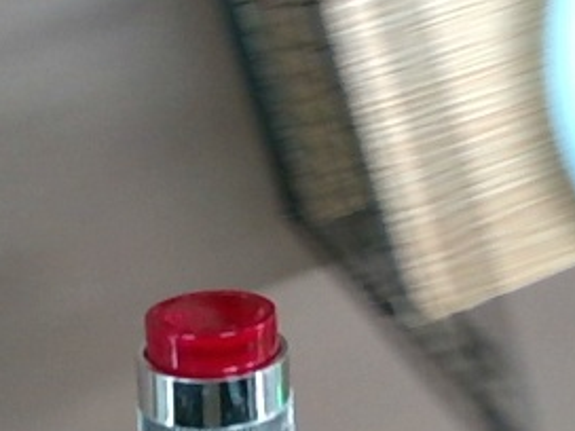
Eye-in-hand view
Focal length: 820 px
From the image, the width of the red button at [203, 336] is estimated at 2 cm.
